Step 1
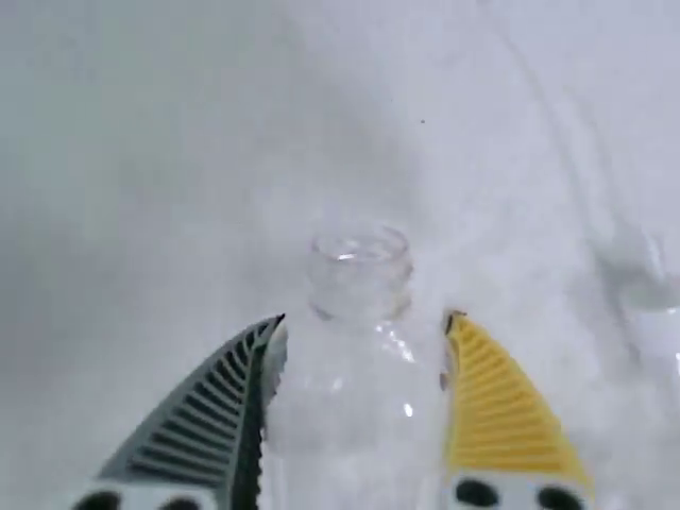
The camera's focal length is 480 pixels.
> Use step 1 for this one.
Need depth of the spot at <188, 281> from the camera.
Looks like 6.2 inches.
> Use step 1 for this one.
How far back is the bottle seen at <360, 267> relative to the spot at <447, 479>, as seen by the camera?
Close to 3.0 inches.
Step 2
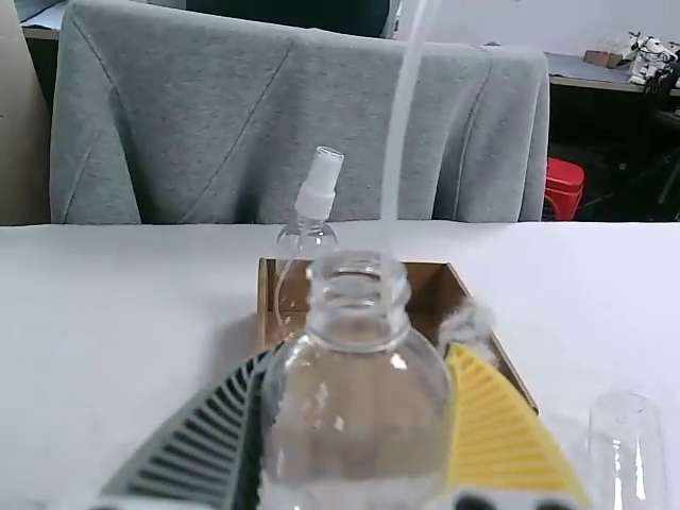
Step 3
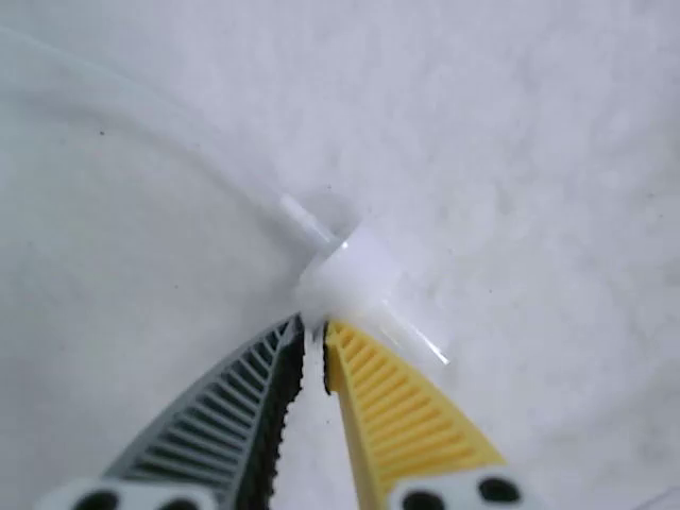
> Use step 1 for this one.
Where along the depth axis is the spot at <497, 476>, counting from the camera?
3.0 inches or so.
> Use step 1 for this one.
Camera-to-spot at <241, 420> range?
It's about 3.5 inches away.
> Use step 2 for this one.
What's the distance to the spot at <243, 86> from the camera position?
About 17.1 inches.
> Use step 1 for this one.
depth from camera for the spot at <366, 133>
I'd say 6.1 inches.
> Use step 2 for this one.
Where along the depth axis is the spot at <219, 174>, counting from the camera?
I'd estimate 19.1 inches.
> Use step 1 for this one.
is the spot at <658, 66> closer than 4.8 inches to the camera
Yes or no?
no
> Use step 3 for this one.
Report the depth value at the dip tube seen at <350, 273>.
The depth is 5.1 inches.
